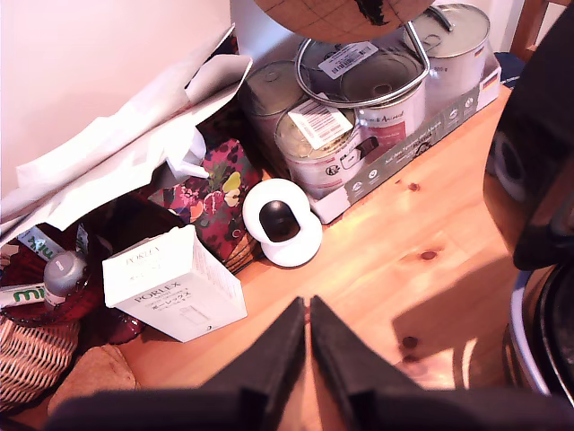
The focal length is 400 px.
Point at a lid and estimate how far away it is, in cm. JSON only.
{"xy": [387, 71], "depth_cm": 48.3}
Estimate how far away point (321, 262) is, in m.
0.508
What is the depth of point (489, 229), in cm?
47.1
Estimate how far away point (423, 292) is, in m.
0.455
